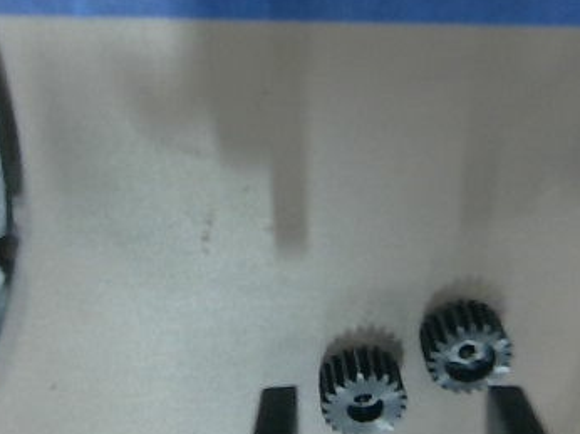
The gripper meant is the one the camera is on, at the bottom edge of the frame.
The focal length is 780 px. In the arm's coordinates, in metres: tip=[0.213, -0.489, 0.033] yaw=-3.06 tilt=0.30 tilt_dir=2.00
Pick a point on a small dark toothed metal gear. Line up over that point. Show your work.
Small dark toothed metal gear: pixel (466, 344)
Where the gripper would land: (364, 323)
Offset right in the image ~ 0.026 m
Offset up in the image ~ -0.005 m
Image right, in the arm's axes = (cos(yaw), sin(yaw)) = (cos(-3.06), sin(-3.06)) = (-0.997, -0.082)
Image up, in the arm's axes = (-sin(yaw), cos(yaw)) = (0.082, -0.997)
Move = offset right * image right + offset up * image up = 0.026 * (-0.997, -0.082) + (-0.005) * (0.082, -0.997) = (-0.026, 0.003) m
New position = tip + move = (0.213, -0.489) + (-0.026, 0.003) = (0.187, -0.486) m
Length of the move = sqrt((-0.026)**2 + 0.003**2) = 0.026 m
Lined up already (within 0.02 m)? 0.026 >= 0.02, so no
